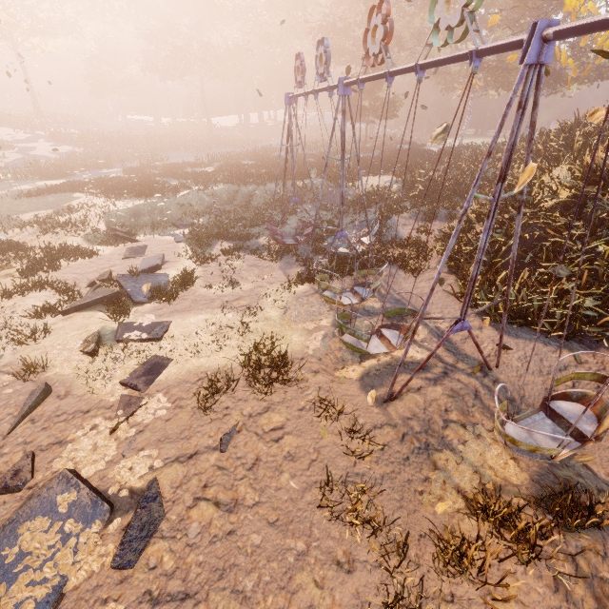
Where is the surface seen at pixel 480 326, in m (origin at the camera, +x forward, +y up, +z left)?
(8.80, -0.65, -5.07)

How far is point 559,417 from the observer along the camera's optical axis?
19.7 ft

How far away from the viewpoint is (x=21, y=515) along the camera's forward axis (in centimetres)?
486

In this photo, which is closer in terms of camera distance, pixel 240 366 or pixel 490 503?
pixel 490 503

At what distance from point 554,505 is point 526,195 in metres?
9.80

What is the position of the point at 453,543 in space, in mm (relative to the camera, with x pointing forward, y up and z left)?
(4840, -3804, -2367)

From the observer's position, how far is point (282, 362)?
298 inches

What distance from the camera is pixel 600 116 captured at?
4.42m

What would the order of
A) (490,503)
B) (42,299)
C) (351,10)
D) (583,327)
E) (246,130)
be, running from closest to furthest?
(490,503) → (583,327) → (42,299) → (351,10) → (246,130)

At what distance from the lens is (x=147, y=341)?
880 cm

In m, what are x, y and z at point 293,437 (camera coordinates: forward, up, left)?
(6.02, -2.63, 0.22)

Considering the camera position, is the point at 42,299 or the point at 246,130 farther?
the point at 246,130

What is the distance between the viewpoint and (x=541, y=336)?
831cm

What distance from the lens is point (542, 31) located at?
3729 millimetres

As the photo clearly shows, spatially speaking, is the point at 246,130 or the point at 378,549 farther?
the point at 246,130

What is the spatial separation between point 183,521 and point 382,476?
3.39 metres

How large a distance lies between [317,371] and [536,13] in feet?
163

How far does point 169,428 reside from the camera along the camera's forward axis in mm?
6305

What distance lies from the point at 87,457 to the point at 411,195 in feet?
68.6

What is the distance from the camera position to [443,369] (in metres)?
7.66

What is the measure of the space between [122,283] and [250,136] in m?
63.6

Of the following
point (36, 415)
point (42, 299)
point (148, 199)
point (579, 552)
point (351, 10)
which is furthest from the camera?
point (351, 10)

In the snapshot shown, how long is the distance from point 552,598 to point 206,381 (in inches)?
271
